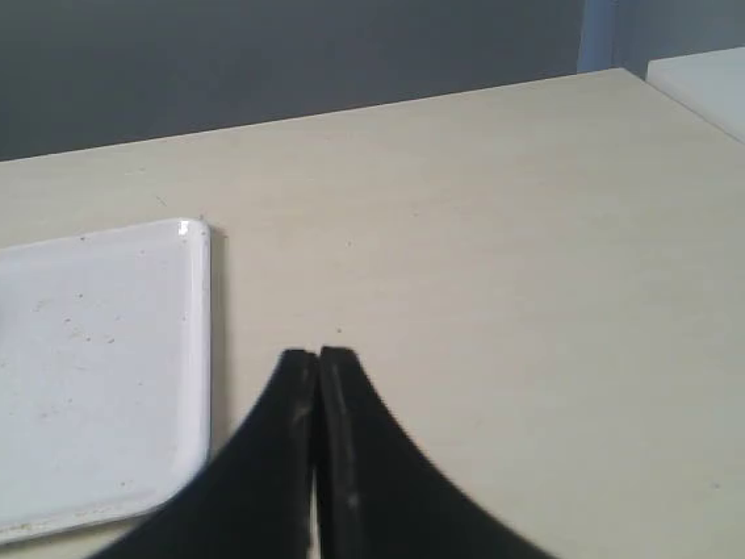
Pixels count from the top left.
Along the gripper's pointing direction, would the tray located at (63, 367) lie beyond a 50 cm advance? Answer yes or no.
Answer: no
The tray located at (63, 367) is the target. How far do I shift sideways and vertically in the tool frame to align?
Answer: 15.4 cm to the left and 15.0 cm down
